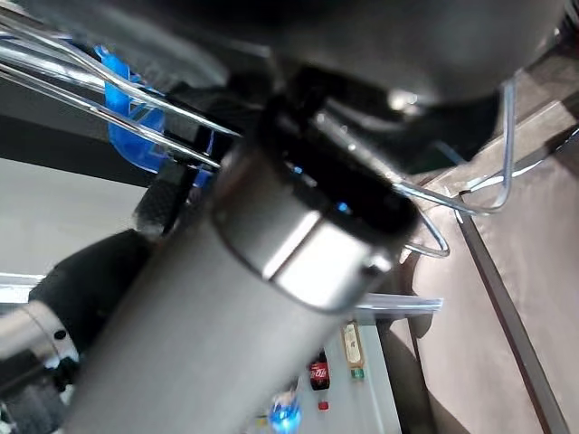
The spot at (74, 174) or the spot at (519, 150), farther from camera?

spot at (519, 150)

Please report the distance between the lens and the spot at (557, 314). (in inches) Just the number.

28.8

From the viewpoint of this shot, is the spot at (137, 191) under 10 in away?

no

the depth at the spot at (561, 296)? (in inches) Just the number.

28.8

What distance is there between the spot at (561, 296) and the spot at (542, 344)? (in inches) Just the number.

5.8

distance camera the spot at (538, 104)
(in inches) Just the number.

26.7

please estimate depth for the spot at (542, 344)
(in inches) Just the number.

29.5

